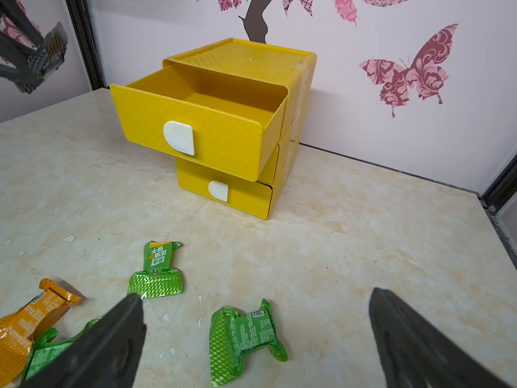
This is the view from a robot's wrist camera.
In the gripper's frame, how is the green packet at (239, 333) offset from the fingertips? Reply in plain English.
Move the gripper 2 centimeters to the left, 19 centimeters down and 10 centimeters forward.
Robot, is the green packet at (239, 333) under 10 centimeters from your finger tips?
no
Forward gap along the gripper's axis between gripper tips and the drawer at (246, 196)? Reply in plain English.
28 centimeters from the fingertips.
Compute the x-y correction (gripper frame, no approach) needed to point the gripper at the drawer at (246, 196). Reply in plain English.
The sideways and vertical offset from the gripper's axis to the drawer at (246, 196) is 2 centimeters to the left and 13 centimeters down.
